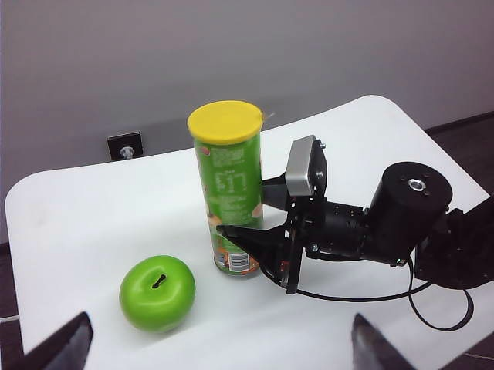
- Which way should the gripper drift, left or right, to bump into the apple?
- left
- To lose sight of the apple as quickly as possible by panning, which way should the camera go, right or left?
- right
